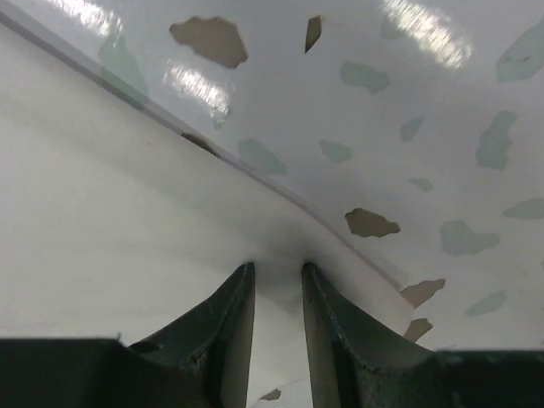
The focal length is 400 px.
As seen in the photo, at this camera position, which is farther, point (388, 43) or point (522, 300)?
point (522, 300)

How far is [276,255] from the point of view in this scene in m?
0.149

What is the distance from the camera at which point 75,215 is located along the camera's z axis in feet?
0.479

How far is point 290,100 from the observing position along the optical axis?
4.58 inches

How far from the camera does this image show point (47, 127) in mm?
127

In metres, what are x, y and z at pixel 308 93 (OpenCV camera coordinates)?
(0.010, -0.031, 0.115)

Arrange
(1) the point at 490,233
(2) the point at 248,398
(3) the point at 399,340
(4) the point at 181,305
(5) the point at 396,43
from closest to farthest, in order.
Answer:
(3) the point at 399,340 < (5) the point at 396,43 < (1) the point at 490,233 < (4) the point at 181,305 < (2) the point at 248,398

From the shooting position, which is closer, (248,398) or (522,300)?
(522,300)

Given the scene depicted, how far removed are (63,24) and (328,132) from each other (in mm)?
79

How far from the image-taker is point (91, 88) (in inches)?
4.67

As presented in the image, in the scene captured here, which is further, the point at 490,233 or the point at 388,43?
the point at 490,233

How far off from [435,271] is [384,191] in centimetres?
4.1

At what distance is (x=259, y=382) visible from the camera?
0.622 ft

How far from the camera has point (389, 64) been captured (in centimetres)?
10.9

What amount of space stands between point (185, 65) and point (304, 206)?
0.188ft

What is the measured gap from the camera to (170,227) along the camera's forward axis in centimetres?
14.5

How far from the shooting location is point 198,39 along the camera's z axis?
0.109 m

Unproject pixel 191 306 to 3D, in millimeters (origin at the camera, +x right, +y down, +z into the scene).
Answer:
(-34, 43, 166)

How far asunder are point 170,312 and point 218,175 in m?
0.072

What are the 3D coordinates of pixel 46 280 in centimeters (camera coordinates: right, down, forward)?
(-9.4, 3.2, 16.5)

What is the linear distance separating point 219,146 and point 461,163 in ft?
0.249

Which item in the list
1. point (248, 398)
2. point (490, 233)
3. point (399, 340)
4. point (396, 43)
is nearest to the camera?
point (399, 340)

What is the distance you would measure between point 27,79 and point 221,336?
3.81 inches
